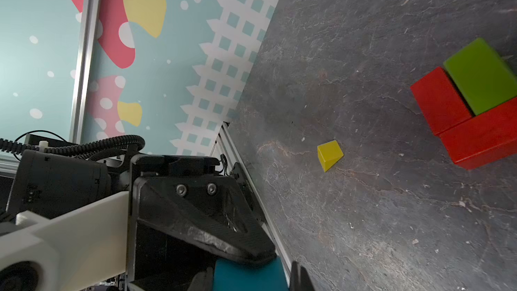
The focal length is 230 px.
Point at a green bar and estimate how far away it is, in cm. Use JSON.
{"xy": [488, 84], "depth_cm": 19.4}
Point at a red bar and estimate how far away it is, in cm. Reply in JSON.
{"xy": [516, 126], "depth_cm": 17.5}
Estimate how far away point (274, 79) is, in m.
0.562
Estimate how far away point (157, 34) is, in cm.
62.3
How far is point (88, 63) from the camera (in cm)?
59.5
